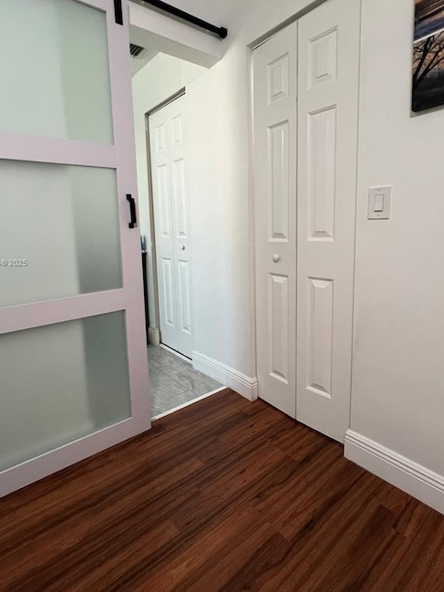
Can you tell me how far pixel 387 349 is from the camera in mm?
1384

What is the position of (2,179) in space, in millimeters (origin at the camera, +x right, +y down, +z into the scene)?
(-928, -495, 1178)

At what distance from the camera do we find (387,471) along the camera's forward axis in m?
1.46

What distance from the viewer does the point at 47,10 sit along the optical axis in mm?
1162

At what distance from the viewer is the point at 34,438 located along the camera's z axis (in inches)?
57.1

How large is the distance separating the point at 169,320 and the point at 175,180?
4.19 ft

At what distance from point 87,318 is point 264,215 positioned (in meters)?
1.12

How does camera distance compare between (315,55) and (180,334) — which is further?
(180,334)

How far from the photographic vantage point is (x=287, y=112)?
1.52m

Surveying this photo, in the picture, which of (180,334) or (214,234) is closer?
(214,234)

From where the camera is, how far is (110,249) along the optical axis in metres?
1.53

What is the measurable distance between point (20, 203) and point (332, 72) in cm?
151

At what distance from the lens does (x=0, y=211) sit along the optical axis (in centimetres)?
120

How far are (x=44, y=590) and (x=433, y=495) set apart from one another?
4.65ft

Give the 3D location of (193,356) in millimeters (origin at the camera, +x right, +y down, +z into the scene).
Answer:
(-240, 466, 2535)

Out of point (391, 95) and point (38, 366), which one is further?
point (38, 366)

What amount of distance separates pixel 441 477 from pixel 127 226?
169 centimetres

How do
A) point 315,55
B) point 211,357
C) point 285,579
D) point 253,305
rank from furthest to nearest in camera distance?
point 211,357, point 253,305, point 315,55, point 285,579

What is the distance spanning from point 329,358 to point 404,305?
47 centimetres

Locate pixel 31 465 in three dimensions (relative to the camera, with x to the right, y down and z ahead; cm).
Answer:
(-87, 76, 143)

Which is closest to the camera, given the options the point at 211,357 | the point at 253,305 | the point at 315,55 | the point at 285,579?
the point at 285,579

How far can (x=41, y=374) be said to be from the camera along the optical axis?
1427mm

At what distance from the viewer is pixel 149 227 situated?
2.89m
